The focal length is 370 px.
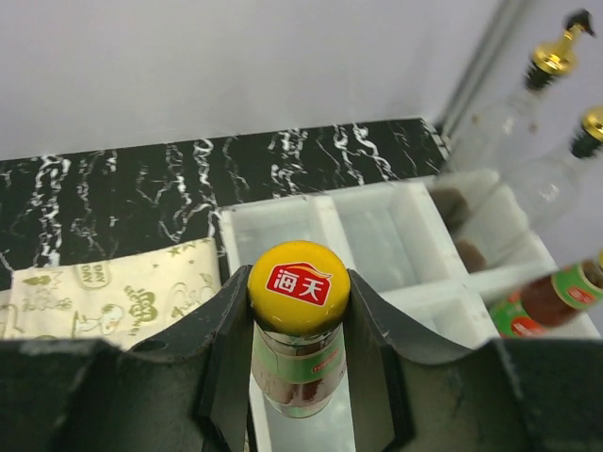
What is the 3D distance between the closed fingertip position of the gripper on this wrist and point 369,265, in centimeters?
34.8

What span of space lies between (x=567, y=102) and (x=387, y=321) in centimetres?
49.4

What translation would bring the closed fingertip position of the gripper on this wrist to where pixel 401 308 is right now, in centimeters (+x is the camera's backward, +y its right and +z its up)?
(-22.9, 10.1, -6.1)

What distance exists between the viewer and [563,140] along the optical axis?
45.4cm

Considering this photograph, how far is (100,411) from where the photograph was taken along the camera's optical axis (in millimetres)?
40

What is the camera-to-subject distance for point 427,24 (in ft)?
1.616

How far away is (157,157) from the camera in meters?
0.551

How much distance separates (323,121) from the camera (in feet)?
1.996

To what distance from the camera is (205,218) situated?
504mm

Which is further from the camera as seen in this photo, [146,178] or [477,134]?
[146,178]

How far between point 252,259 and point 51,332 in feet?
0.762

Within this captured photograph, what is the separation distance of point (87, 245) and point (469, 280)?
46.6 cm

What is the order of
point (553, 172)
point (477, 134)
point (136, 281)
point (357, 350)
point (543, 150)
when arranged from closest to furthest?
point (357, 350)
point (553, 172)
point (477, 134)
point (136, 281)
point (543, 150)

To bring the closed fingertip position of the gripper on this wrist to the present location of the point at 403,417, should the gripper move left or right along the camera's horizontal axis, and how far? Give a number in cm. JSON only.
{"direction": "right", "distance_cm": 1.7}

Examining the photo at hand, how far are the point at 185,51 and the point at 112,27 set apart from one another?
8.1cm

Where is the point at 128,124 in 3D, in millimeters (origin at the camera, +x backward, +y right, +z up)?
(-526, -254, 151)

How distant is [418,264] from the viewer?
0.464m

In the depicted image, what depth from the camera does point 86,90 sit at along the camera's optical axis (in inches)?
18.42

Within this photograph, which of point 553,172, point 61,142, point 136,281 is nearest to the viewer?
point 553,172

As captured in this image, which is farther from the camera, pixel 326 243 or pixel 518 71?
pixel 518 71

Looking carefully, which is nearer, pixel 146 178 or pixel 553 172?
pixel 553 172

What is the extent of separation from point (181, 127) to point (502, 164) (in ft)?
1.428

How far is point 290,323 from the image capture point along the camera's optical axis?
0.116m

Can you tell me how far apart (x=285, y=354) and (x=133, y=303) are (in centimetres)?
33.5

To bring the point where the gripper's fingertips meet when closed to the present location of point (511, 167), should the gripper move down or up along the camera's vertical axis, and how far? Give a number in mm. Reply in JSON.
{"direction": "up", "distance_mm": 80}

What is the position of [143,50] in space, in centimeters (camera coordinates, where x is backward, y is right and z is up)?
(-44.0, -19.4, 21.6)

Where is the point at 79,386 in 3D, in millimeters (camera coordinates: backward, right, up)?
(-36, -22, -15)
